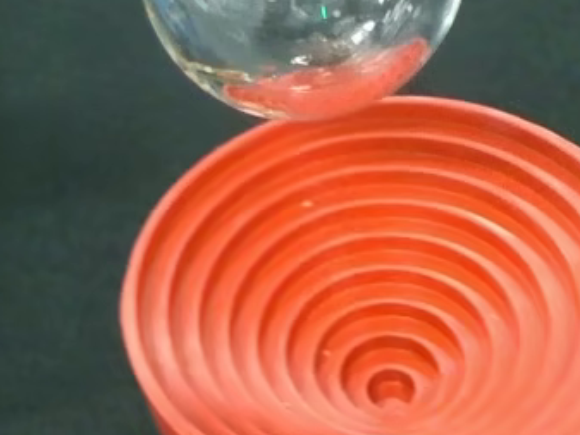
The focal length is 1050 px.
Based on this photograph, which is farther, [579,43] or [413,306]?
[579,43]

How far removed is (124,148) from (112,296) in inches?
2.21

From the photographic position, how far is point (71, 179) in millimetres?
303

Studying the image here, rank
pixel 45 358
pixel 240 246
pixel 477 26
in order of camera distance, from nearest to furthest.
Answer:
pixel 240 246
pixel 45 358
pixel 477 26

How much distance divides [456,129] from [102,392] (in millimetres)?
105

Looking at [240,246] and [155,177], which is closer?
[240,246]

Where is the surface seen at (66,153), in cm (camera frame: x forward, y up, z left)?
(31.1, 1.9, 6.7)

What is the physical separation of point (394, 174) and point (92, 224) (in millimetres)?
103

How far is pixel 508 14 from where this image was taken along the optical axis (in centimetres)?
32.0

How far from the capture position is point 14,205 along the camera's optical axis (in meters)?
0.30

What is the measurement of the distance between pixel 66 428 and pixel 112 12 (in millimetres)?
165

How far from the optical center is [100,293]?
0.893 ft

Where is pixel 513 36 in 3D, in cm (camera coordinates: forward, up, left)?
(31.2, 5.3, -6.5)

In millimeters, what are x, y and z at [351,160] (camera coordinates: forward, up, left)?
(222, 12, -13)

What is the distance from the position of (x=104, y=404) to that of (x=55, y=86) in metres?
0.12

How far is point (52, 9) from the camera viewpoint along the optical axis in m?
0.36

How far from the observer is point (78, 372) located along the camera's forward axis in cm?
25.6

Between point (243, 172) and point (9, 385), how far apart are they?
87 millimetres

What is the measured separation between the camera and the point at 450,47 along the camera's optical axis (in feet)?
1.03

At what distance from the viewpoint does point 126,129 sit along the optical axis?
315mm

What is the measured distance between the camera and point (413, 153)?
222 millimetres

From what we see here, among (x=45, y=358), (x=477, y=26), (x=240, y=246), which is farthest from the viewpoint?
(x=477, y=26)

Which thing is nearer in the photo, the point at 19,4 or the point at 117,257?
the point at 117,257
